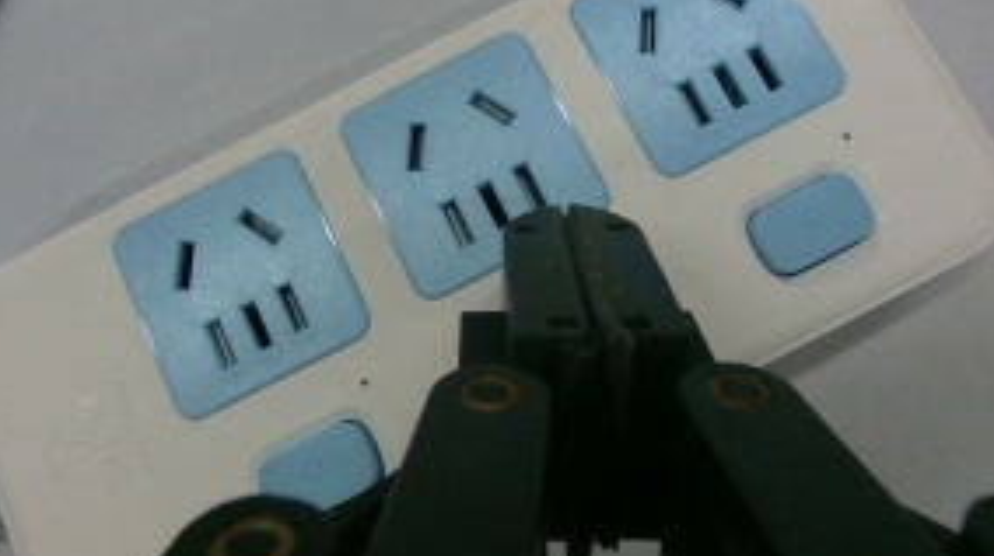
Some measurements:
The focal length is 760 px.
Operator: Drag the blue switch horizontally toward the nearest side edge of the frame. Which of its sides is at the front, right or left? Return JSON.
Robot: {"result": "right"}
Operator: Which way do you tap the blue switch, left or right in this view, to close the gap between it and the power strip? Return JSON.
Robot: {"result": "left"}
